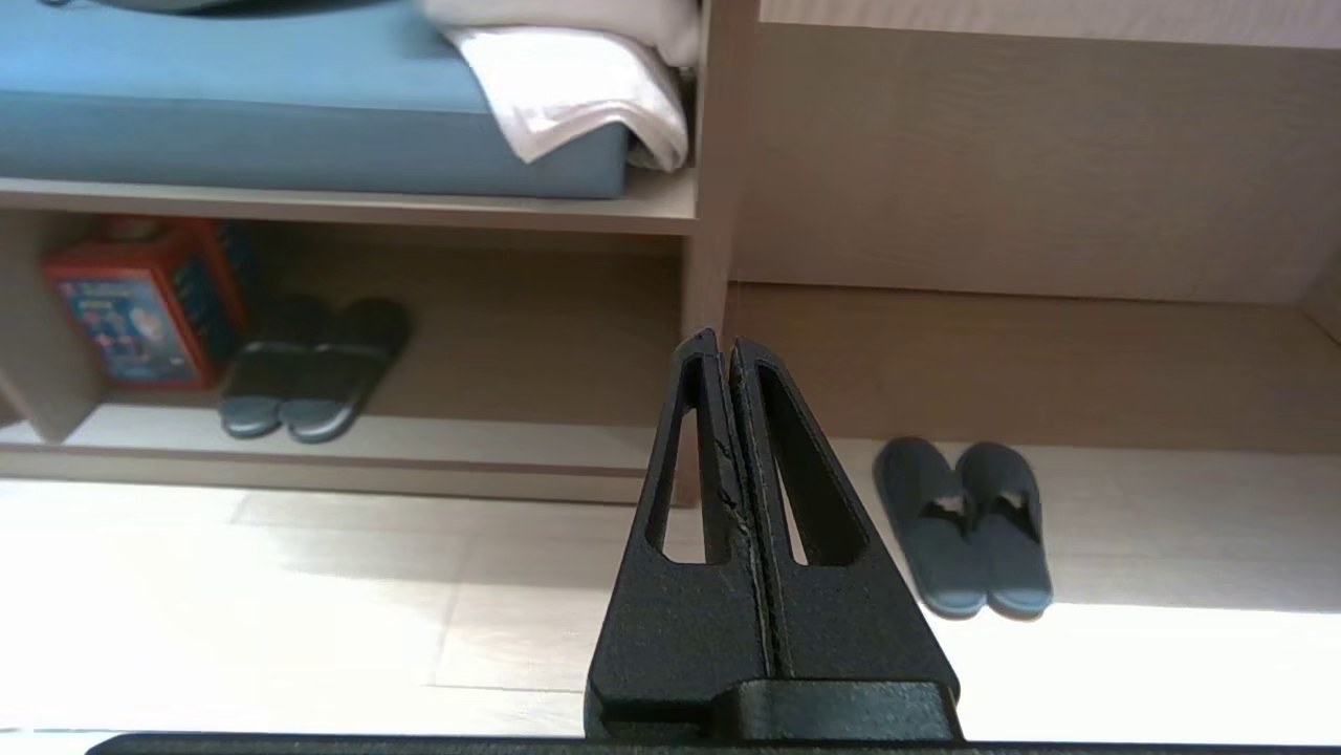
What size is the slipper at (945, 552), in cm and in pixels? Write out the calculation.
Real size: about 25.6 cm
Opposite edges: (900, 438), (971, 615)
Size in pixels = sqrt((971 - 900)^2 + (615 - 438)^2) = 191 px
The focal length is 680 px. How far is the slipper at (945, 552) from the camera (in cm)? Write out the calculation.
Depth = focal length * real size / size in pixels = 680 * 25.6 / 191 = 91.1 cm
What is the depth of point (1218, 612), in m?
0.814
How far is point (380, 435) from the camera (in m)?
0.880
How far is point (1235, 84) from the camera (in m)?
1.021
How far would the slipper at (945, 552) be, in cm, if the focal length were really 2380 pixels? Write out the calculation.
Depth = focal length * real size / size in pixels = 2380 * 25.6 / 191 = 319.0 cm
